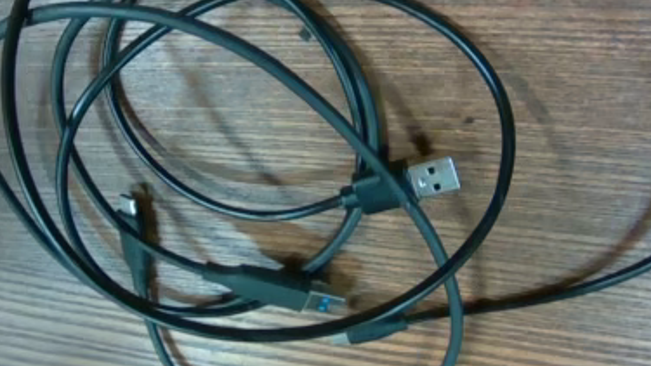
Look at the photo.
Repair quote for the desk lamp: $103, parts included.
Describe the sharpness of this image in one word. Soft
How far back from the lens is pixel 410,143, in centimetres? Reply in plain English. I'd estimate 17.7 centimetres.
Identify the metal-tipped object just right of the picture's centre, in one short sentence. It is a USB plug with a black housing.
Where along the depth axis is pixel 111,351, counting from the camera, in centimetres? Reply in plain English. Its depth is about 24.1 centimetres.
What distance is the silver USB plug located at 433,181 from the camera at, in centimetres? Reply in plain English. It's roughly 16.9 centimetres from the lens.
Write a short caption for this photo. Tangled black cables on wood
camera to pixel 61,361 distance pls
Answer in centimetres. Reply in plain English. It's about 25.2 centimetres away.
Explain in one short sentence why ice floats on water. Ice floats because it is less dense than liquid water.
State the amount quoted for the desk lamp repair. $103
